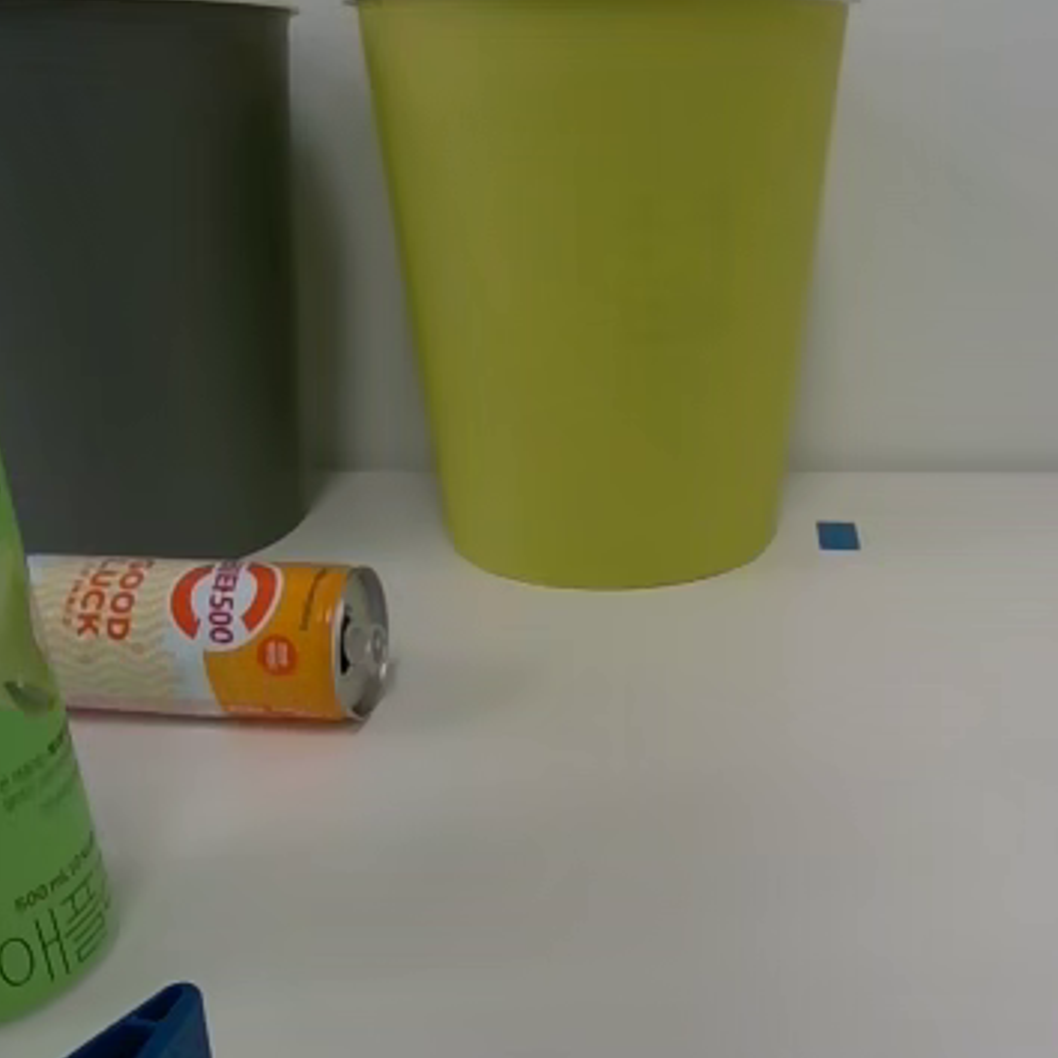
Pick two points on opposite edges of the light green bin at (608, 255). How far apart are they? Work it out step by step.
Physical size ≈ 16.8 cm
Edges: (407, 283), (808, 283)
Size in pixels = 808 - 407 = 401 px
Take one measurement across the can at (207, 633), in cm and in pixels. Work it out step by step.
Physical size ≈ 5.2 cm
Edges: (204, 716), (211, 561)
Size in pixels = √((211 - 204)² + (716 - 561)²) = 155 px
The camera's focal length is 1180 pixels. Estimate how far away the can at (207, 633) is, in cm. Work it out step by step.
Depth = focal length · physical size / size in pixels = 1180 · 5.2 / 155 = 39.6 cm
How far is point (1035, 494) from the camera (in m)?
0.621
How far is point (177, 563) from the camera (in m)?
0.393
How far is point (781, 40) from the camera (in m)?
0.418
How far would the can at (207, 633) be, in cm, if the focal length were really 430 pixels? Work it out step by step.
Depth = focal length · physical size / size in pixels = 430 · 5.2 / 155 = 14.4 cm
